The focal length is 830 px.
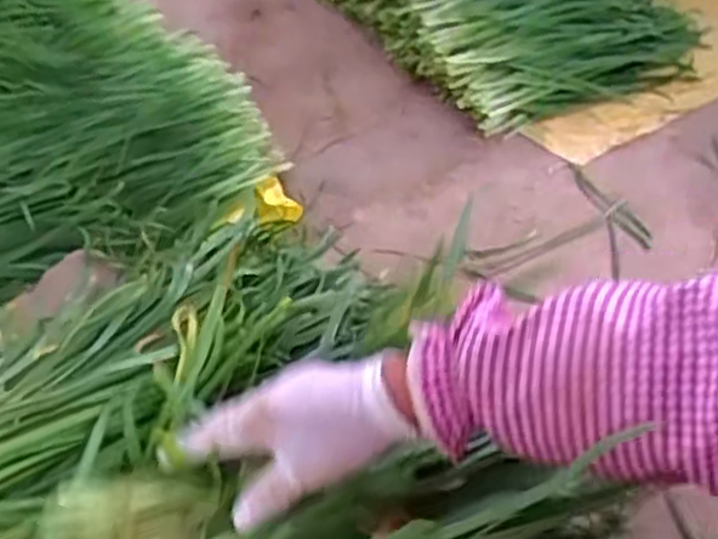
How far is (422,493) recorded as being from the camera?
51.8 cm

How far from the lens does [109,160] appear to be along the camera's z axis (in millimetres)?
1025

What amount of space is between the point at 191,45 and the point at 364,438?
89.7cm

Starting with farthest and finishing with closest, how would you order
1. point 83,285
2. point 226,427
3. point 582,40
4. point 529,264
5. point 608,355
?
point 582,40, point 529,264, point 83,285, point 226,427, point 608,355

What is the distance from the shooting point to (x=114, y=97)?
3.450 feet

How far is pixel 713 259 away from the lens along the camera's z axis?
996mm

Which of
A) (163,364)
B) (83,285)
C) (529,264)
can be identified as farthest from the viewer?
(529,264)

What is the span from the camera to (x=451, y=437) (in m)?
0.437

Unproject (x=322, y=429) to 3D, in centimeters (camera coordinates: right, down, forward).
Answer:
(-2.0, 8.6, 44.9)

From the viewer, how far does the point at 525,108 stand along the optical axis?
3.882ft

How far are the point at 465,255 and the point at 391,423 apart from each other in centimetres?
60.2

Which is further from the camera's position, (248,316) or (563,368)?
(248,316)

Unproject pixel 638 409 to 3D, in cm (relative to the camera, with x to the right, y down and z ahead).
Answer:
(13.3, 6.7, 39.1)

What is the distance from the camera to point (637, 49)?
4.115 feet

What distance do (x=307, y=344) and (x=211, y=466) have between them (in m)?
0.164

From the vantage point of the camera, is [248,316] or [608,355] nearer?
[608,355]

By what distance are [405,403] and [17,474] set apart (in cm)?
24.6

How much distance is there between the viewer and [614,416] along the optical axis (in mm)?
397

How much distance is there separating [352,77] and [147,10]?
0.357 meters

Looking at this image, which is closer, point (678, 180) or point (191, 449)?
point (191, 449)

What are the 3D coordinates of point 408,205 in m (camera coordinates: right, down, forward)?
(0.064, -0.082, 1.073)

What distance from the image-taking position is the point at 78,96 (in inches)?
41.69

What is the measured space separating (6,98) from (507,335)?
2.803 ft
